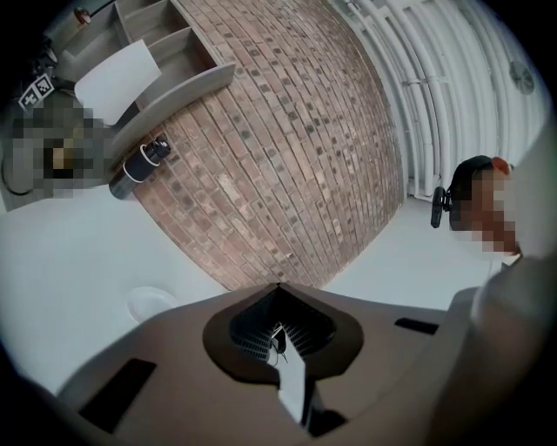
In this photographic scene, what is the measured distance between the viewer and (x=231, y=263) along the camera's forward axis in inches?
24.11

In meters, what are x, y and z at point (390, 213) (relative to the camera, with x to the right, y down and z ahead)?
(1.112, -0.071, 1.069)

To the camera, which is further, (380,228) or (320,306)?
(380,228)

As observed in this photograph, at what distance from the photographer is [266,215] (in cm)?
60.3

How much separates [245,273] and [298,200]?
18.24 inches

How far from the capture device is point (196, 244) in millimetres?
522

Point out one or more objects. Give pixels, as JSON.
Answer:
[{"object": "dish", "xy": [150, 304]}]

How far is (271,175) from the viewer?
0.550 metres

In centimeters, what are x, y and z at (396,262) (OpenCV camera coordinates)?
(97.1, 34.1, 83.6)

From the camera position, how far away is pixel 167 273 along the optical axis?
35.4 centimetres

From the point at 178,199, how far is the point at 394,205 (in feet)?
5.533

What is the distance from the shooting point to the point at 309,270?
0.838 m

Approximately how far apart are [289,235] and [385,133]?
1090 mm

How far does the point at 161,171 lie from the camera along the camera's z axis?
38.6 centimetres

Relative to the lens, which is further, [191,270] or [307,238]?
[307,238]

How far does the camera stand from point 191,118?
1.205ft

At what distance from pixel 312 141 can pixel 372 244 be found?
40.68 inches

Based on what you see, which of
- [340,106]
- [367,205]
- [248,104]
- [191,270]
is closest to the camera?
[248,104]
